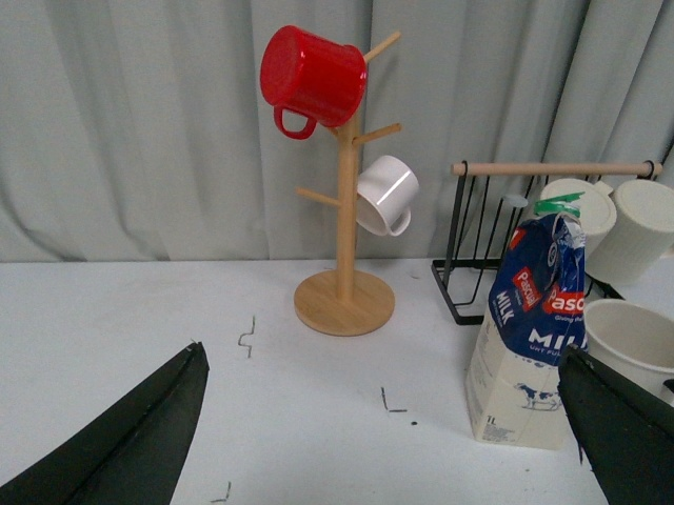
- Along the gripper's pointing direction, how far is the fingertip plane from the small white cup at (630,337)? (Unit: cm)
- Around 23.2 centimeters forward.
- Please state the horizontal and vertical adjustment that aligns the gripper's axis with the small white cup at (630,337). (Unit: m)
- Go 0.274 meters right and 0.196 meters down.
